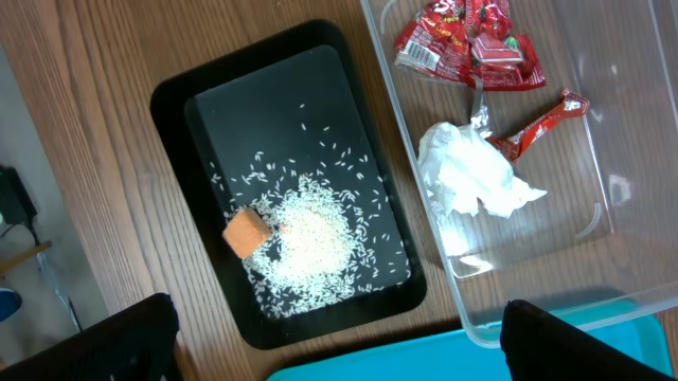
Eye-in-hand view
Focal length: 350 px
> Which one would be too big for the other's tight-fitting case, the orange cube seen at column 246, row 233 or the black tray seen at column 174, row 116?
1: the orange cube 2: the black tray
2
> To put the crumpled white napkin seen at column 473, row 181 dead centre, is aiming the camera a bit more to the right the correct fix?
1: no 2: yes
2
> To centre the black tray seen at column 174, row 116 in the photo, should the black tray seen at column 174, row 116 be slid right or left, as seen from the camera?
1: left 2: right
2
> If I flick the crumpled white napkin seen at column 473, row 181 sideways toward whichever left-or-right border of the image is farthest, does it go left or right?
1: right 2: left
2
